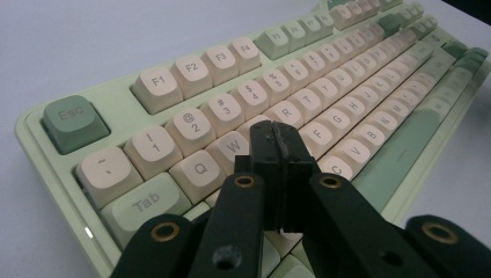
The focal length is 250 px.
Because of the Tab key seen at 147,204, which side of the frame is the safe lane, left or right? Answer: right
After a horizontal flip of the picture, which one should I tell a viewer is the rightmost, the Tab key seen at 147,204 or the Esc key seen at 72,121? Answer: the Esc key
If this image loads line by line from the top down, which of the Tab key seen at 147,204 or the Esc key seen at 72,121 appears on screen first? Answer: the Esc key
